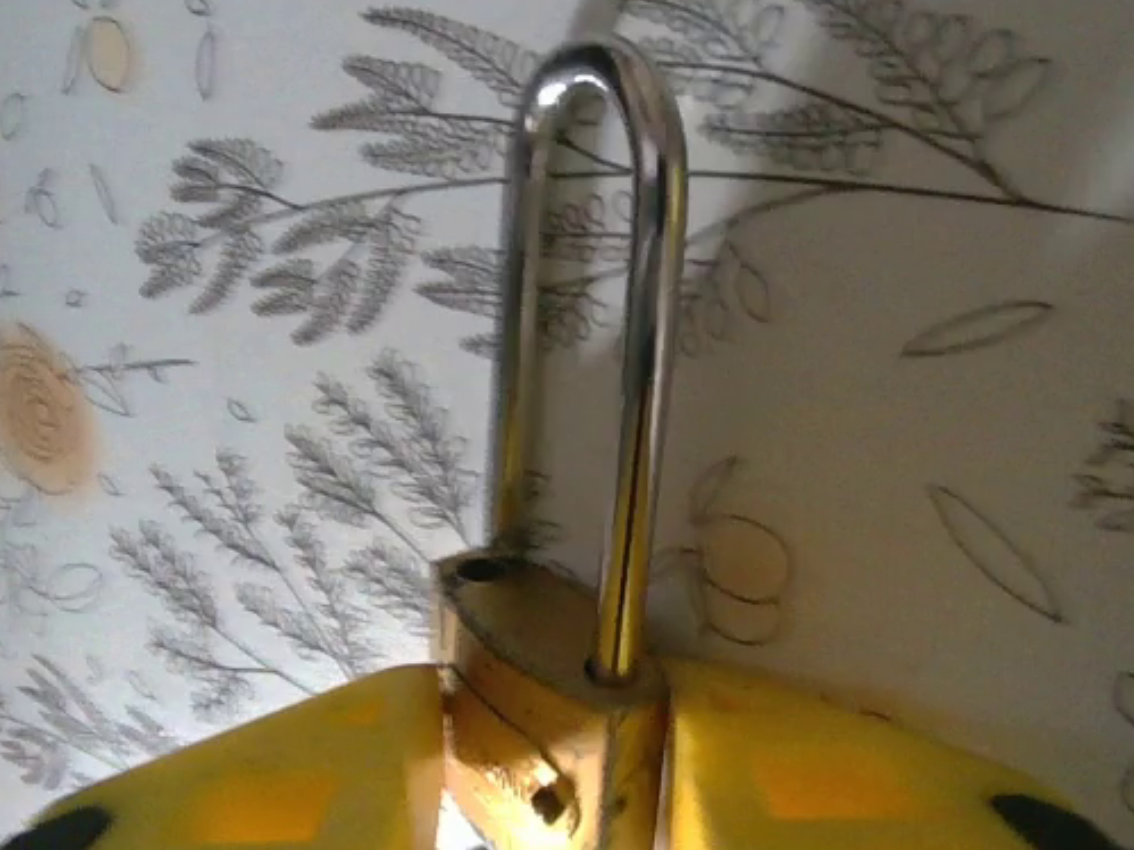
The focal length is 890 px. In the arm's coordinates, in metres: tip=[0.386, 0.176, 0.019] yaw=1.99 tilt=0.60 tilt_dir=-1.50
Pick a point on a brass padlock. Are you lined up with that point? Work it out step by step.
Brass padlock: at (535, 667)
Where the gripper would land, going straight down: (547, 705)
Error right in the image: about 0.004 m
Error up in the image: about 0.011 m
Image right, in the arm's axes = (cos(yaw), sin(yaw)) = (cos(1.99), sin(1.99)) = (-0.407, 0.913)
Image up, in the arm's axes = (-sin(yaw), cos(yaw)) = (-0.913, -0.407)
Move = error right * image right + error up * image up = 0.004 * (-0.407, 0.913) + 0.011 * (-0.913, -0.407) = (-0.012, -0.001) m
New position = tip + move = (0.386, 0.176) + (-0.012, -0.001) = (0.374, 0.175) m
Length of the move = sqrt((-0.012)^2 + (-0.001)^2) = 0.012 m
Lined up (within 0.02 m)? 0.012 < 0.02, so yes
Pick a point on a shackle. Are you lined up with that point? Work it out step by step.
Shackle: at (651, 278)
Where the gripper would land, going straight down: (547, 705)
Error right in the image: about 0.014 m
Error up in the image: about 0.048 m
Image right, in the arm's axes = (cos(yaw), sin(yaw)) = (cos(1.99), sin(1.99)) = (-0.407, 0.913)
Image up, in the arm's axes = (-sin(yaw), cos(yaw)) = (-0.913, -0.407)
Move = error right * image right + error up * image up = 0.014 * (-0.407, 0.913) + 0.048 * (-0.913, -0.407) = (-0.050, -0.007) m
New position = tip + move = (0.386, 0.176) + (-0.050, -0.007) = (0.336, 0.169) m
Length of the move = sqrt((-0.050)^2 + (-0.007)^2) = 0.050 m
Lined up (within 0.02 m)? 0.050 >= 0.02, so no
